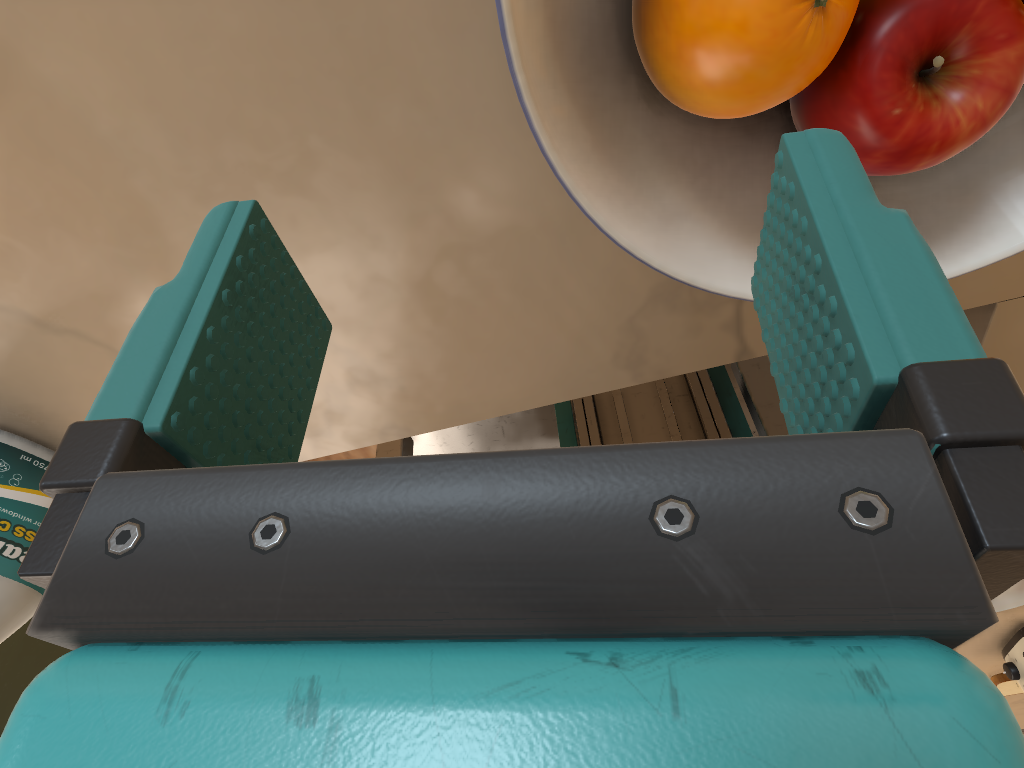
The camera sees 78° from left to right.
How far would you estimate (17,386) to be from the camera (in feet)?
1.40

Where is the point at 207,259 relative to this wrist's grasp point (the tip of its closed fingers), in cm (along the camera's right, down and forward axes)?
(-5.5, 0.6, -1.8)

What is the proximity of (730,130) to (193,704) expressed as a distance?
296 mm

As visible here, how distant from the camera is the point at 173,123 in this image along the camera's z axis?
0.996 ft

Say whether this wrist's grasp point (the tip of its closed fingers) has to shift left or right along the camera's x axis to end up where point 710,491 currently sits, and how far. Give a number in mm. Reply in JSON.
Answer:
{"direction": "right", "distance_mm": 19}

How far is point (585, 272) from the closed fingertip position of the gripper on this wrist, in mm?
262

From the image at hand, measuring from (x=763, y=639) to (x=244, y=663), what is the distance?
4.9 cm

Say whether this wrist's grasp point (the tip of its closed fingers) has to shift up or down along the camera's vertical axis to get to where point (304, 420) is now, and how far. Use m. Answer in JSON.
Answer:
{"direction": "down", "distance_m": 0.036}

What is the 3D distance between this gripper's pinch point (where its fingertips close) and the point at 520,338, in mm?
292

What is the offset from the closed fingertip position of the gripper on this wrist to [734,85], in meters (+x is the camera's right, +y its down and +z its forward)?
(0.074, -0.073, 0.085)

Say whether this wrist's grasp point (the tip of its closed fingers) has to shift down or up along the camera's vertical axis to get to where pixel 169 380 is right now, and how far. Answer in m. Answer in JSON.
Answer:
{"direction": "down", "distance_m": 0.028}

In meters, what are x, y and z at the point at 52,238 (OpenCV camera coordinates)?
(-0.252, -0.080, 0.345)

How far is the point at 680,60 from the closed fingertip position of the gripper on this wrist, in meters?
0.13

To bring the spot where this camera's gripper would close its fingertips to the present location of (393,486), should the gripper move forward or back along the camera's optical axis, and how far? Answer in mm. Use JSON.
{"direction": "back", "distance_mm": 58}

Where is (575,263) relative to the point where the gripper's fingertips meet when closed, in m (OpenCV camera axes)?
(0.037, -0.044, 0.250)

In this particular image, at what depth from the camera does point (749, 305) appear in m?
0.41

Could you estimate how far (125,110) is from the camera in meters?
0.30

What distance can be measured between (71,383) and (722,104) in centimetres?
43.6

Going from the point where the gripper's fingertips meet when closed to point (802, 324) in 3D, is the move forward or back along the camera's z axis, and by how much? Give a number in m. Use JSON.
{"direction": "back", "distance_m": 0.027}

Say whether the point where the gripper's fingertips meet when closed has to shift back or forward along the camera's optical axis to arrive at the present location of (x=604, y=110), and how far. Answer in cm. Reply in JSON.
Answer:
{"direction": "forward", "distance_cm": 12.7}
